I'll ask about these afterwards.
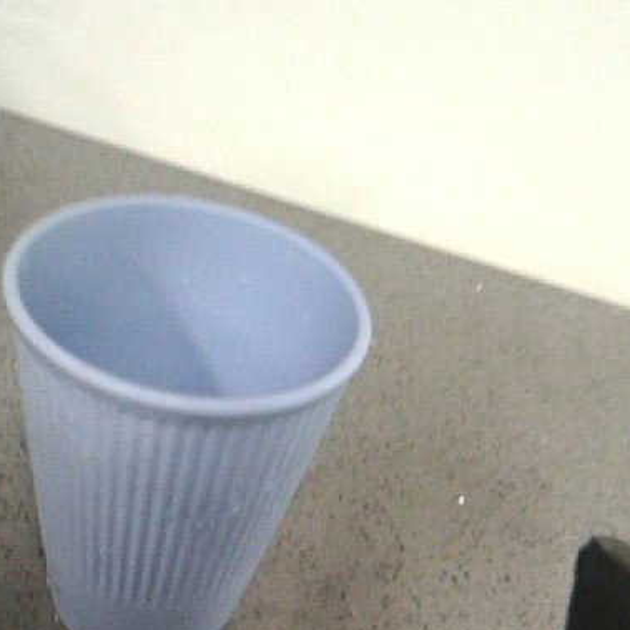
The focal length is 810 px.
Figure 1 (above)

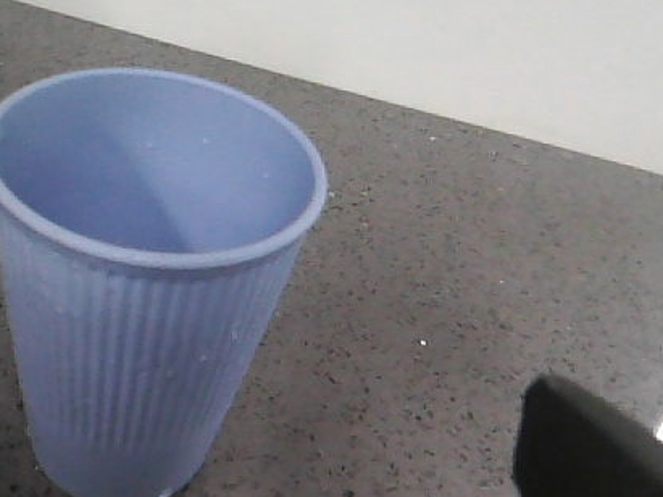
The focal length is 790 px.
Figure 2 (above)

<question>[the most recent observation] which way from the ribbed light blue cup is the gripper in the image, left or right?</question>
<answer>right</answer>
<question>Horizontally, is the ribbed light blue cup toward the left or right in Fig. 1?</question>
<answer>left</answer>
